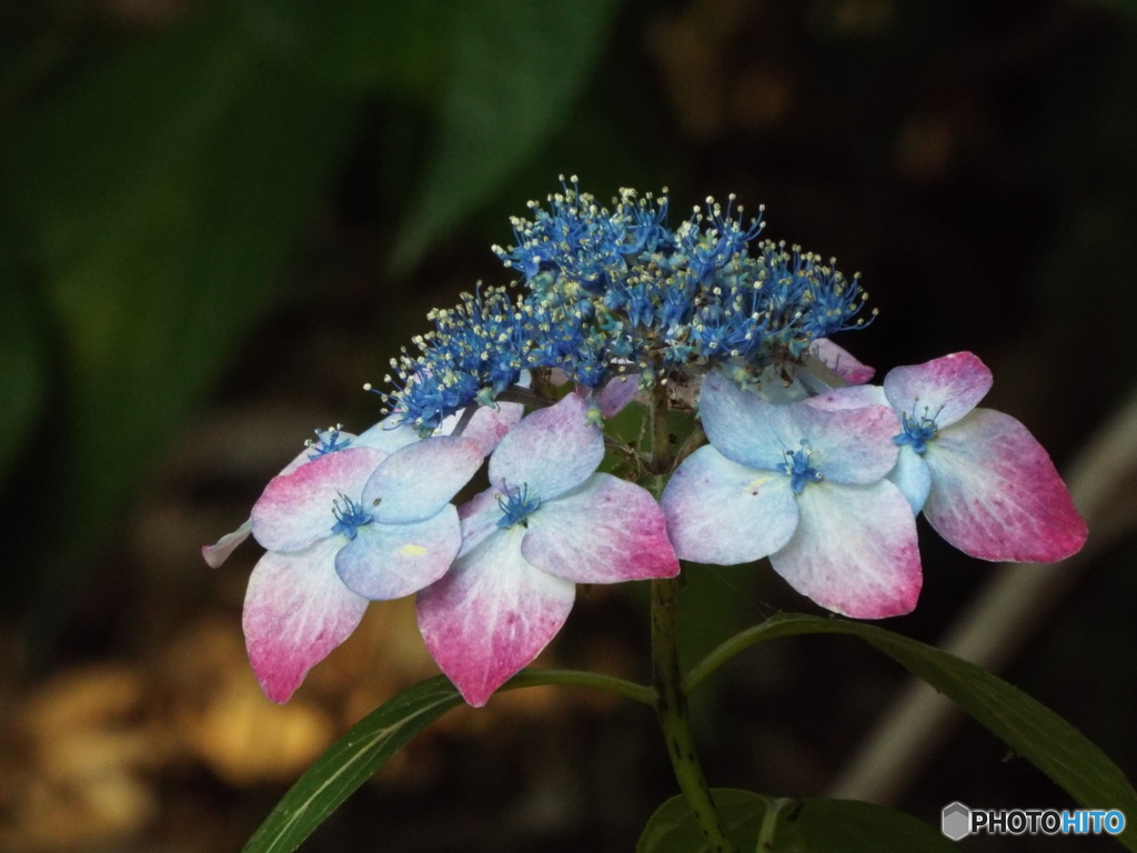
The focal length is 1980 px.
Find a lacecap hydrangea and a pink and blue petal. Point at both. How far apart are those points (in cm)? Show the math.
Lacecap hydrangea: at (708, 478), depth ~ 25.7 cm
Pink and blue petal: at (491, 614), depth ~ 25.4 cm
Offset in the image plane ~ 3.3 cm
Depth offset = 25.7 - 25.4 = 0.3 cm
Total distance = sqrt(offset in the image plane**2 + depth offset**2) = sqrt(3.3**2 + 0.3**2) = 3.3 cm
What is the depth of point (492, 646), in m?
0.252
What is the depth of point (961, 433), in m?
0.268
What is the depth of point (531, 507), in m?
0.259
